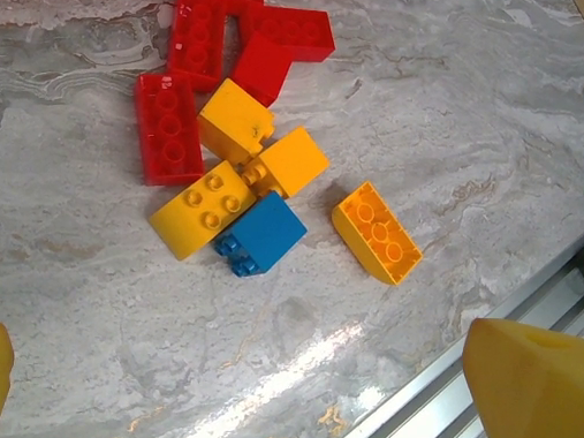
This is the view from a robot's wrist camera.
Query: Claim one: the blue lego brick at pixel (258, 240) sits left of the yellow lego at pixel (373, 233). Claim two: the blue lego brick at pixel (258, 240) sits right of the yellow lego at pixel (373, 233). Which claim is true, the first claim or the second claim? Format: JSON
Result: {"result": "the first claim"}
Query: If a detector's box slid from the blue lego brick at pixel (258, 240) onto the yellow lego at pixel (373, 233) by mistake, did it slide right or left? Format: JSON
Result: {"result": "right"}
